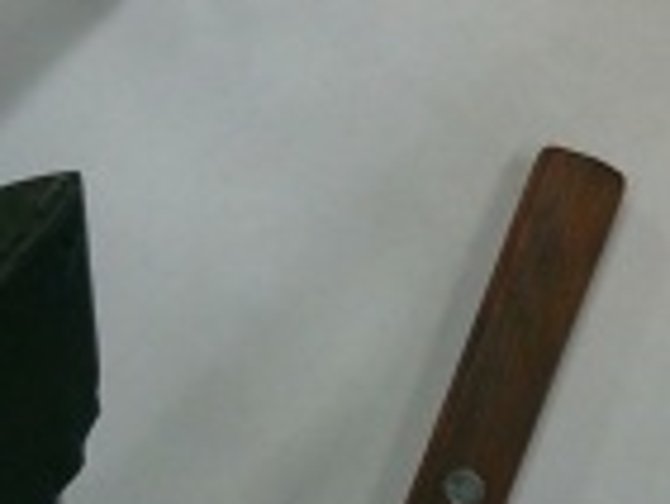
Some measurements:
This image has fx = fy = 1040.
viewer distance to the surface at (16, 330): 0.083 metres
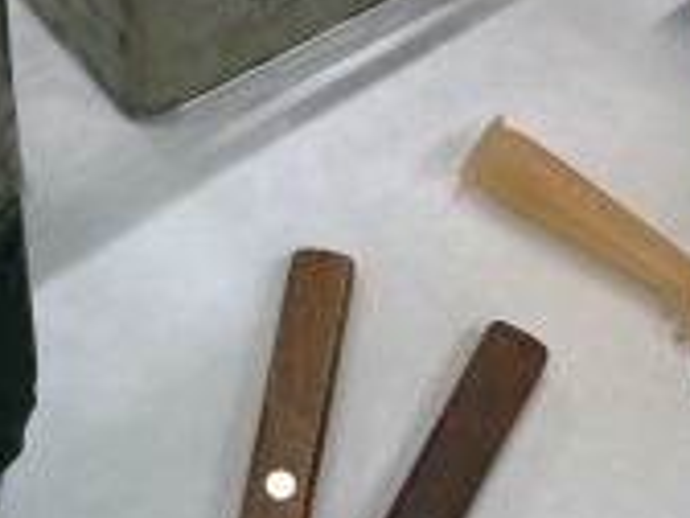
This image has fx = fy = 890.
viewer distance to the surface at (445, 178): 0.257 metres
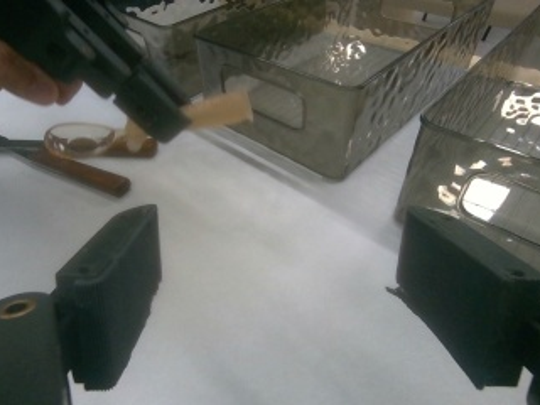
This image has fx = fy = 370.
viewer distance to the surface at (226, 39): 0.321 metres
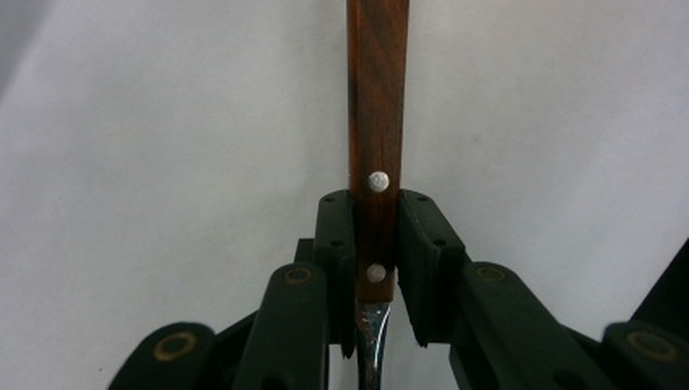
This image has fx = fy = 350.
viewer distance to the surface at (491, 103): 0.119 metres
